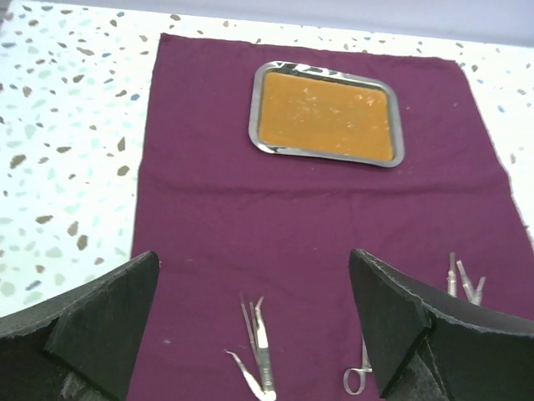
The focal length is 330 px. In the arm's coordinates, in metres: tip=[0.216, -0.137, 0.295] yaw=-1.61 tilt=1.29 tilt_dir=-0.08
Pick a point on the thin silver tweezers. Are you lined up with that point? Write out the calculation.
Thin silver tweezers: at (259, 348)
Spot straight below the gripper: (230, 319)
Gap right in the image ~ 0.035 m
Gap up in the image ~ -0.033 m
Image right, in the arm's axes = (cos(yaw), sin(yaw)) = (cos(-1.61), sin(-1.61)) = (-0.039, -0.999)
Image up, in the arm's axes = (-sin(yaw), cos(yaw)) = (0.999, -0.039)
Move = gap right * image right + gap up * image up = 0.035 * (-0.039, -0.999) + (-0.033) * (0.999, -0.039) = (-0.034, -0.034) m
Target = tip + move = (0.216, -0.137) + (-0.034, -0.034) = (0.182, -0.171) m
Length of the move = sqrt((-0.034)**2 + (-0.034)**2) = 0.048 m
Lined up (within 0.02 m)? 0.048 >= 0.02, so no
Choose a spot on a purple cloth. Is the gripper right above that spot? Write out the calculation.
Purple cloth: at (236, 217)
Spot straight below the gripper: (230, 319)
Gap right in the image ~ 0.002 m
Gap up in the image ~ 0.135 m
Image right, in the arm's axes = (cos(yaw), sin(yaw)) = (cos(-1.61), sin(-1.61)) = (-0.039, -0.999)
Image up, in the arm's axes = (-sin(yaw), cos(yaw)) = (0.999, -0.039)
Move = gap right * image right + gap up * image up = 0.002 * (-0.039, -0.999) + 0.135 * (0.999, -0.039) = (0.135, -0.007) m
Target = tip + move = (0.216, -0.137) + (0.135, -0.007) = (0.351, -0.144) m
Length of the move = sqrt(0.135**2 + (-0.007)**2) = 0.135 m
Lined up (within 0.02 m)? 0.135 >= 0.02, so no
